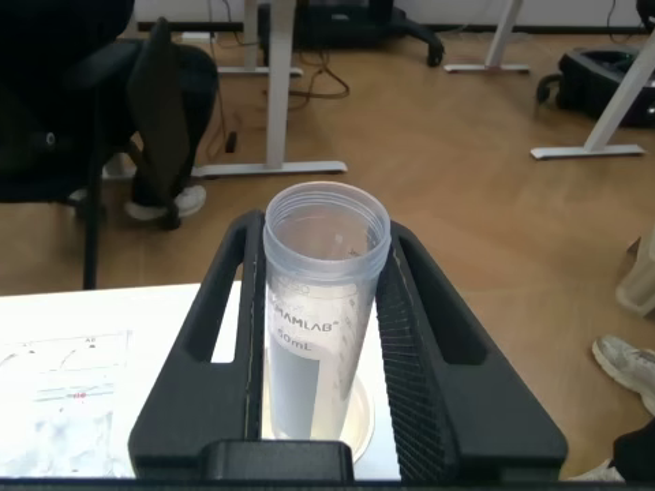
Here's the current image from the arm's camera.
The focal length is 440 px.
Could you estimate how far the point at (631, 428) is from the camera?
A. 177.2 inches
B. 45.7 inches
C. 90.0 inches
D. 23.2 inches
B
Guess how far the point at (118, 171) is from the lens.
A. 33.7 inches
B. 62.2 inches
B
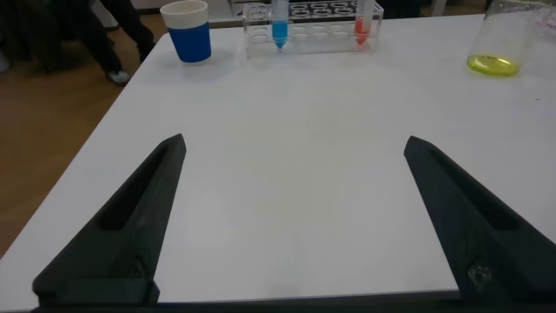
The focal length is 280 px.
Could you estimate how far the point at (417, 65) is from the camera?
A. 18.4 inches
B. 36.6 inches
A
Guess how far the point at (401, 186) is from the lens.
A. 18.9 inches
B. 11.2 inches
B
